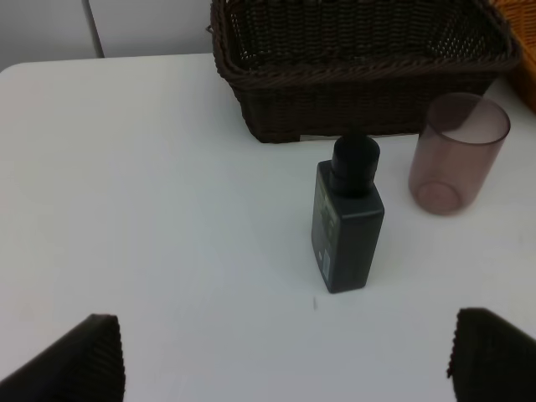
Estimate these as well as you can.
Of the two, the dark basket @ (361, 100) and the pump bottle @ (347, 222), the one nearest the camera is the pump bottle.
Width-wise, the cup @ (457, 154) comes in at 6.3 centimeters.
The estimated length of the cup @ (457, 154) is 11.2 centimeters.
From where the picture was taken, the cup @ (457, 154) is about 42.1 centimeters away.
